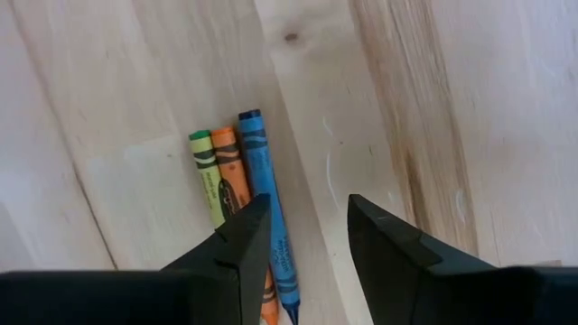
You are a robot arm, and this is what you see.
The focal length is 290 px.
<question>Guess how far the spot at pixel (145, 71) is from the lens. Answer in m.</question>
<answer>It's roughly 0.11m from the lens.</answer>
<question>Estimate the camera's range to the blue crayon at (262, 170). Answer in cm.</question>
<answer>Roughly 11cm from the viewpoint.</answer>
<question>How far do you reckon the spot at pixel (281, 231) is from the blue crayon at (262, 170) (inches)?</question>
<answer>Close to 1in.</answer>
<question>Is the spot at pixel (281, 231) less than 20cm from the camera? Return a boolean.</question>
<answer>True</answer>
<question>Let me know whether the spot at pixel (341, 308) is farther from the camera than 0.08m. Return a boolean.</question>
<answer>True</answer>
